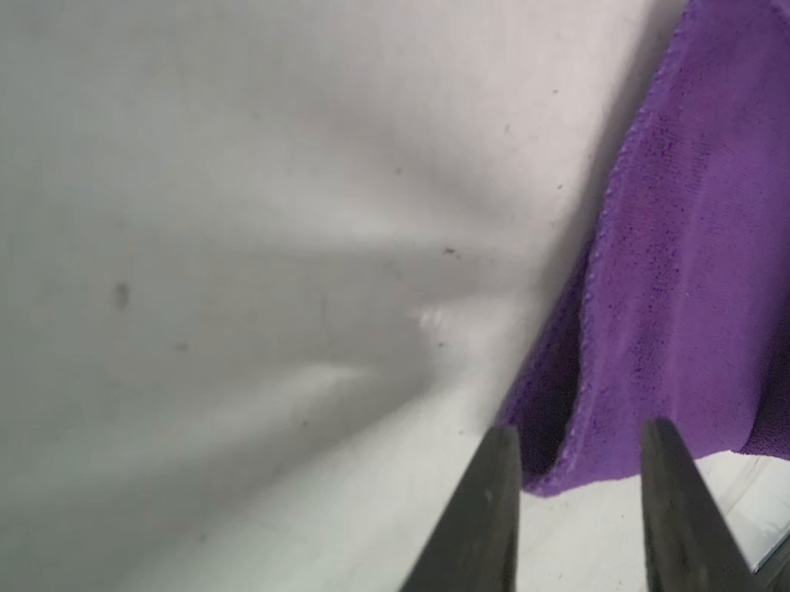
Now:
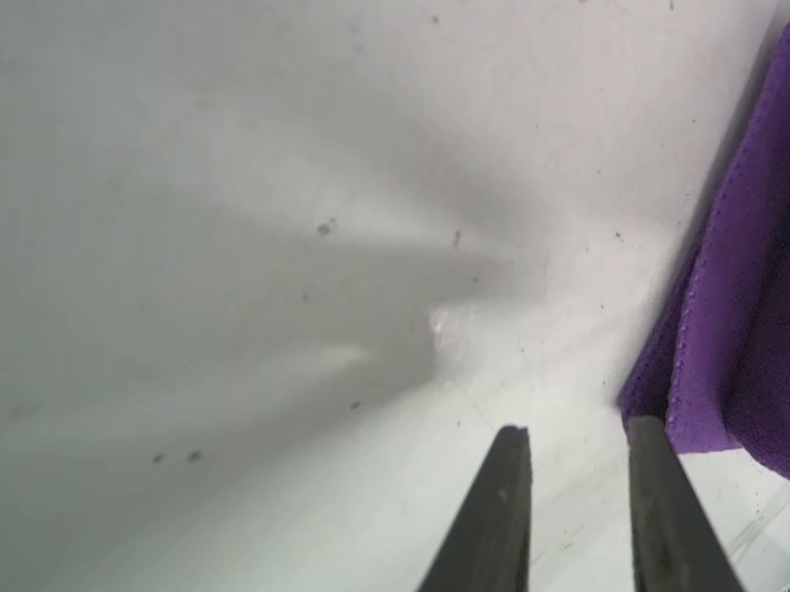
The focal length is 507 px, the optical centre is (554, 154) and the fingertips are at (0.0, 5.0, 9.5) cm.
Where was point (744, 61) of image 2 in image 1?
[627, 9]
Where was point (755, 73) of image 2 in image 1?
[653, 28]
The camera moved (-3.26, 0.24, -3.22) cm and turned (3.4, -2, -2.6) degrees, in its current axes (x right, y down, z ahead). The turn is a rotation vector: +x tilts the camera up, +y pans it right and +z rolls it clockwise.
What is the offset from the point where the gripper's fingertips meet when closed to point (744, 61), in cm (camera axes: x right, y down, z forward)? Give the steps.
In image 1: (627, 9)
Lens distortion: small
With the camera's turn undone = (627, 9) rotated by (-3.4, 2, 2.6) degrees = (650, 44)
Shift in x = 650 - 744 = -94 px
Pixels from centre = 650 - 554 = 96 px
Depth = (focal length * move right - pixels from centre * move ahead) / shift = (507 * (-3.26) - 96 * (-3.22)) / (-94) = (-1652.82 - (-309.12)) / (-94) = -1343.7 / (-94) = 14.3 cm
Right of the camera = (x - centre x) * depth / focal length = (744 - 554) * 14.3 / 507 = 5.4 cm
Down from the camera = (y - centre y) * depth / focal length = (61 - 154) * 14.3 / 507 = -2.6 cm
From the fingertips = (right, down, depth) - fingertips = (5.4, -2.6, 14.3) - (0.0, 5.0, 9.5) = (5.4, -7.6, 4.8) cm
Between the fingers? no
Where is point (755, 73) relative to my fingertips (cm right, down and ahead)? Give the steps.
In image 1: (653, 28)
Lens distortion: small
With the camera's turn undone = (653, 28) rotated by (-3.4, 2, 2.6) degrees = (675, 64)
Shift in x = 675 - 755 = -80 px
Pixels from centre = 675 - 554 = 121 px
Depth = (focal length * move right - pixels from centre * move ahead) / shift = (507 * (-3.26) - 121 * (-3.22)) / (-80) = (-1652.82 - (-389.62)) / (-80) = -1263.2 / (-80) = 15.8 cm
Right of the camera = (x - centre x) * depth / focal length = (755 - 554) * 15.8 / 507 = 6.3 cm
Down from the camera = (y - centre y) * depth / focal length = (73 - 154) * 15.8 / 507 = -2.5 cm
From the fingertips = (right, down, depth) - fingertips = (6.3, -2.5, 15.8) - (0.0, 5.0, 9.5) = (6.3, -7.5, 6.3) cm
Between the fingers? no
